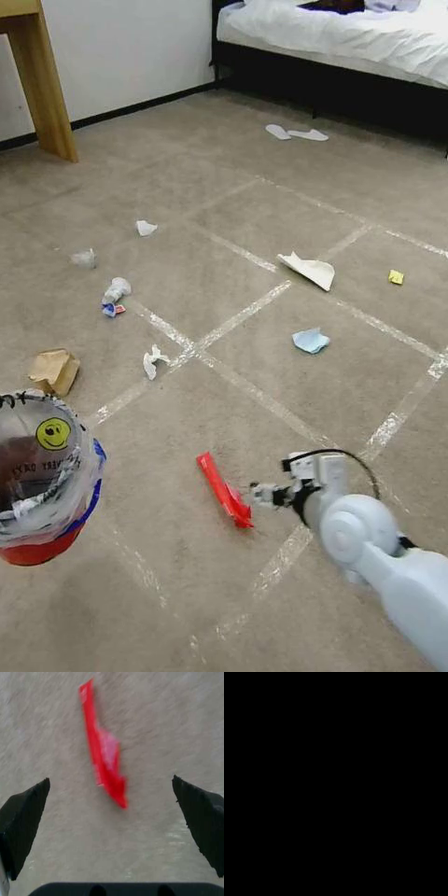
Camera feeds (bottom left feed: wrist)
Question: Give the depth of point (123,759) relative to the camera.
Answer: 30.7 cm

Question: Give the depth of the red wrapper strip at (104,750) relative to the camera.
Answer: 26.7 cm

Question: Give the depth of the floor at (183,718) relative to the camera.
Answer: 29.8 cm

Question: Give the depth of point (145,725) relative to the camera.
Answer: 30.7 cm

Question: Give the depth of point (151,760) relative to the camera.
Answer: 29.9 cm

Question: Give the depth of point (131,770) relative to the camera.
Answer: 30.3 cm

